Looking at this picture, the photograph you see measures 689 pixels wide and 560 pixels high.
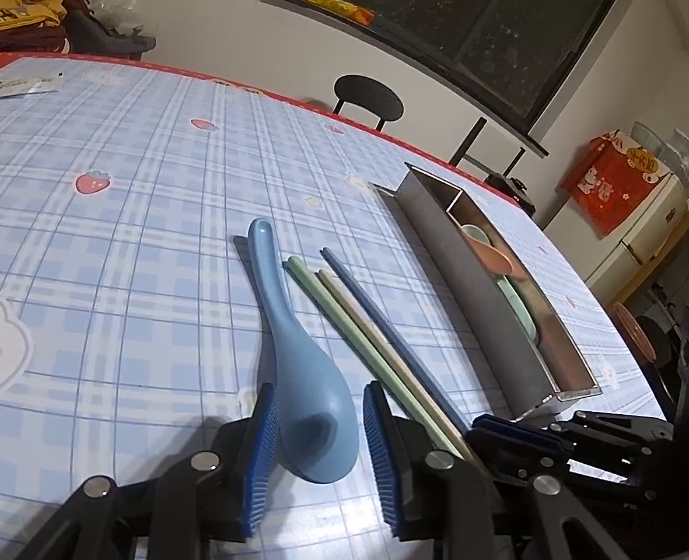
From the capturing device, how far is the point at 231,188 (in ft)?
0.822

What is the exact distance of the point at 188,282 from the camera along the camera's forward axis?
169 millimetres

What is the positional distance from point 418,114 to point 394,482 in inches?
60.11

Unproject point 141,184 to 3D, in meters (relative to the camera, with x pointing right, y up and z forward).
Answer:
(-0.133, 0.066, 0.206)

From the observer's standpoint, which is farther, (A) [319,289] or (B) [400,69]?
(B) [400,69]

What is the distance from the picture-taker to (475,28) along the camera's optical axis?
1.232m

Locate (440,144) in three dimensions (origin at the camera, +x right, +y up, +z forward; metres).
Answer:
(0.439, 0.616, 1.509)

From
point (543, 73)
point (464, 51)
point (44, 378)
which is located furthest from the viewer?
point (543, 73)

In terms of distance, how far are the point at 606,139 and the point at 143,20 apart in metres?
2.194

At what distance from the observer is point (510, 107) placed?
1594mm

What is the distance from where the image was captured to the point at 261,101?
1.472ft

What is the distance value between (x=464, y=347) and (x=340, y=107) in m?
1.087

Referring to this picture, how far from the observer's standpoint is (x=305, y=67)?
1.113 meters

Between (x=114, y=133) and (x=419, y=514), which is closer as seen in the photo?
(x=419, y=514)

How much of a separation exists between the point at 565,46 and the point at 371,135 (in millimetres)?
1717

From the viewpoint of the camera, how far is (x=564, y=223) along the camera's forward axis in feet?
5.860

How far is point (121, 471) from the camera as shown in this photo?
0.303 feet
